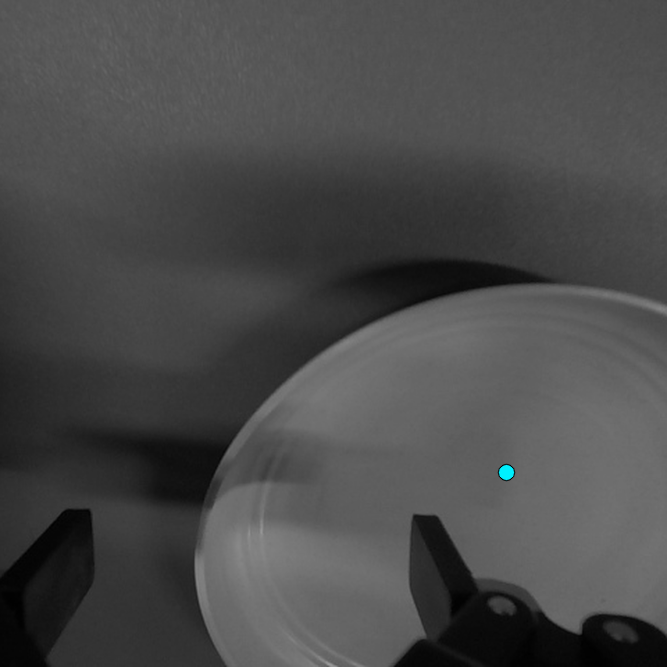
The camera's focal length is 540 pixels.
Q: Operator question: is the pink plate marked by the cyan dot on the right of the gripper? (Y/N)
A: Y
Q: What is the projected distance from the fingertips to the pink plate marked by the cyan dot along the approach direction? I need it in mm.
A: Roughly 25mm
